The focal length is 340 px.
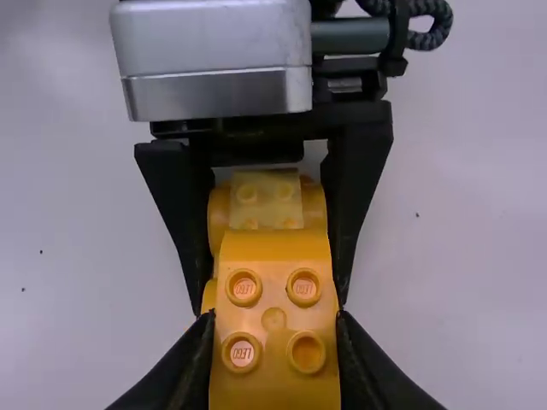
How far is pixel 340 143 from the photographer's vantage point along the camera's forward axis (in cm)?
12.9

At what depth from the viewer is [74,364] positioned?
5.94 inches

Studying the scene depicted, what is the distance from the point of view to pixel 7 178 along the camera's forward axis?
202 millimetres

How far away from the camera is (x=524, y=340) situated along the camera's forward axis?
0.15m

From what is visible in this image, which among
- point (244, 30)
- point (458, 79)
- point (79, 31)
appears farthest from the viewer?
point (79, 31)

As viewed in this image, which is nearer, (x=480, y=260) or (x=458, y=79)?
(x=480, y=260)

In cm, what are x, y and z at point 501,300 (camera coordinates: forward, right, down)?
(16.4, 11.2, 4.5)

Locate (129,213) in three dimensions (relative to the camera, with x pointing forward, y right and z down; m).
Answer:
(0.189, -0.082, 0.002)

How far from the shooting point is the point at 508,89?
23.7 centimetres

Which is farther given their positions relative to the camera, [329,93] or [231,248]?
[329,93]

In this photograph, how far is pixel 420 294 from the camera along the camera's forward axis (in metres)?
0.17

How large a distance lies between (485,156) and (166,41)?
208 mm

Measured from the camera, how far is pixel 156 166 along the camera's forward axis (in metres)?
0.13

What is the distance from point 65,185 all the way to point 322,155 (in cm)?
15.6

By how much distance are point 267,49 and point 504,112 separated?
226 millimetres

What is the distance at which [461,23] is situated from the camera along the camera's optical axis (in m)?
0.28

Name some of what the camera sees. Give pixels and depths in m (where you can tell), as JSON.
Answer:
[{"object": "black cord", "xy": [431, 32]}, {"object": "silvery housing", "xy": [214, 59], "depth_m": 0.069}]
